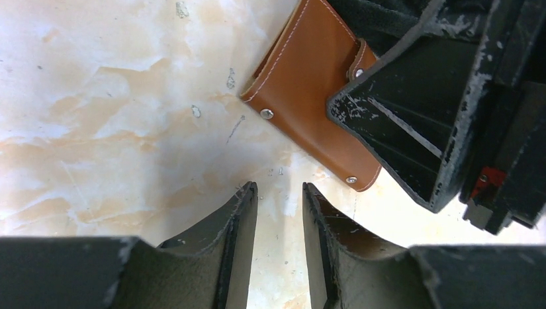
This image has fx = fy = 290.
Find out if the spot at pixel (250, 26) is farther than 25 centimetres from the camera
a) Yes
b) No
b
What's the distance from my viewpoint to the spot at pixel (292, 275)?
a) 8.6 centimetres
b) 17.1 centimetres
b
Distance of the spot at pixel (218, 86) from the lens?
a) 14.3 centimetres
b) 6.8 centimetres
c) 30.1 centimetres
a
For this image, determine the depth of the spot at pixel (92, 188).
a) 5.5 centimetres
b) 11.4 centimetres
b
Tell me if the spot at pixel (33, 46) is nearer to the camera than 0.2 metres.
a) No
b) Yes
b
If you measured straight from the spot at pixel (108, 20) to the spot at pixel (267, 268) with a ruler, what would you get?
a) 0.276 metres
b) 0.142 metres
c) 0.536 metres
b
